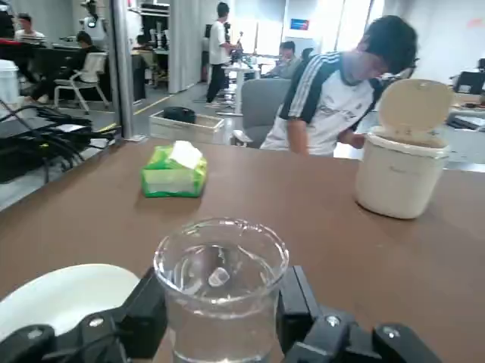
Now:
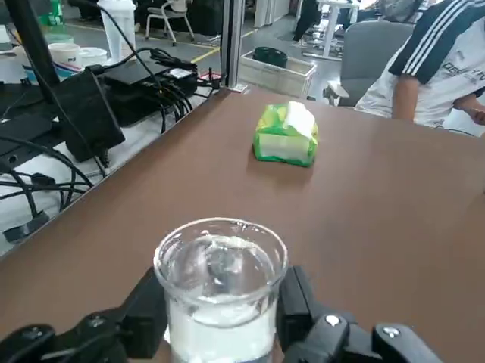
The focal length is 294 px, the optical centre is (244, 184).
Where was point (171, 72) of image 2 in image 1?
[58, 127]
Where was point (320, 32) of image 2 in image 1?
[232, 94]
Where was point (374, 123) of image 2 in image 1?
[264, 156]
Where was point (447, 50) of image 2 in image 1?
[318, 95]
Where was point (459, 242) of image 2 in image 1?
[331, 240]
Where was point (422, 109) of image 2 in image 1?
[313, 145]
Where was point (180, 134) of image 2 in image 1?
[65, 183]
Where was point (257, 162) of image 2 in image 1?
[146, 199]
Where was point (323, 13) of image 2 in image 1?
[231, 79]
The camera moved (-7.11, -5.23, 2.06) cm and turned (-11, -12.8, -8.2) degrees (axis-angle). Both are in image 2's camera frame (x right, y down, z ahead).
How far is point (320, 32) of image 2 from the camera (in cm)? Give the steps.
Same point in image 1: (232, 94)
Lens distortion: small
Corrected for the turn = (232, 94) rotated by (11, 12.8, 8.2) degrees = (319, 29)
Parallax in y = 29 - 32 = -3 px, too small to triangulate
Depth ≈ 563.0 cm
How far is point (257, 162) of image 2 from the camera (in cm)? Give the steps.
Same point in image 1: (146, 199)
Lens distortion: small
Corrected for the turn = (146, 199) rotated by (11, 12.8, 8.2) degrees = (217, 134)
Parallax in x = 217 - 257 = -40 px
Pixels from centre = 217 - 244 = -27 px
Depth = (focal length · move right - pixels from centre · move ahead) / parallax = (294 · (-7.11) - (-27) · 2.06) / (-40) = (-2090.34 - (-55.62)) / (-40) = -2034.72 / (-40) = 50.9 cm
